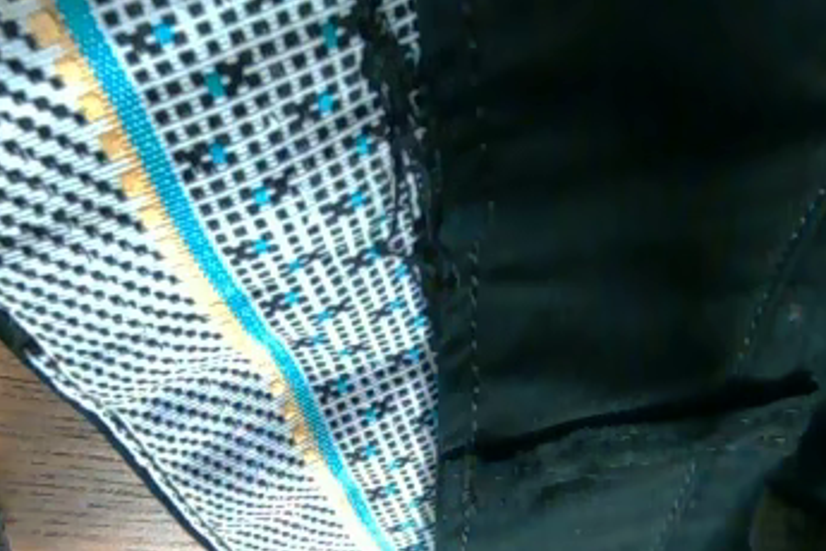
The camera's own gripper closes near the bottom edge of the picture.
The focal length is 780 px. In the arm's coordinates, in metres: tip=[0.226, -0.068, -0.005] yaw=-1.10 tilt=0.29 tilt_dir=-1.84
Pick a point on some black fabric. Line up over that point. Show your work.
Black fabric: pixel (781, 25)
Where the gripper would land: (364, 478)
Offset right in the picture ≈ 0.042 m
Offset up in the picture ≈ 0.057 m
Picture right, in the arm's axes = (cos(yaw), sin(yaw)) = (cos(-1.10), sin(-1.10)) = (0.454, -0.891)
Picture up, in the arm's axes = (-sin(yaw), cos(yaw)) = (0.891, 0.454)
Move = offset right × picture right + offset up × picture up = 0.042 × (0.454, -0.891) + 0.057 × (0.891, 0.454) = (0.070, -0.012) m
Target = tip + move = (0.226, -0.068) + (0.070, -0.012) = (0.296, -0.080) m
Distance to move = √(0.070² + (-0.012)²) = 0.071 m
Lined up before moving (within 0.02 m)? 0.071 ≥ 0.02, so no
